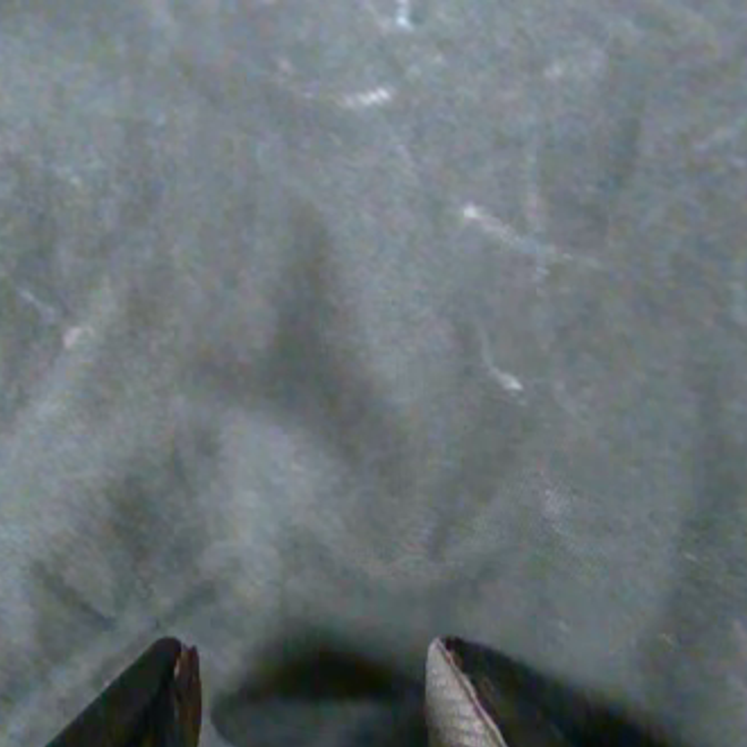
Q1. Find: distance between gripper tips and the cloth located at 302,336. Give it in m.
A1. around 0.062 m

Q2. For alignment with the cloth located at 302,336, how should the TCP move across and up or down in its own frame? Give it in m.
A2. 0.002 m to the left, 0.026 m up

